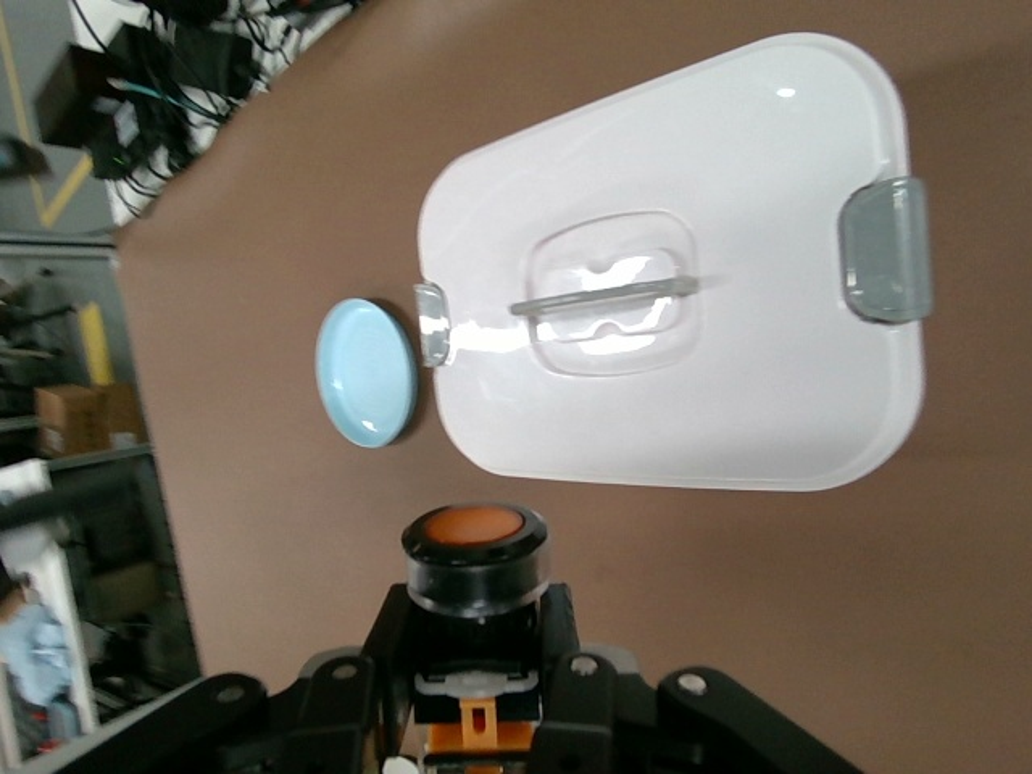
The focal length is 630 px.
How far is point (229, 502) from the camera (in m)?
1.089
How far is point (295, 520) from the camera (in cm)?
95.4
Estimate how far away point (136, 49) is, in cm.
99.5
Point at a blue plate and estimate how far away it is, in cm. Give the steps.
Pixel: (363, 353)
Endpoints: (366, 300), (366, 447)
Size in the image = 447 − 300 = 147 px
Physical size ≈ 18.6 cm
Depth = focal length × physical size ÷ size in the image = 630 × 18.6 ÷ 147 = 79.7 cm
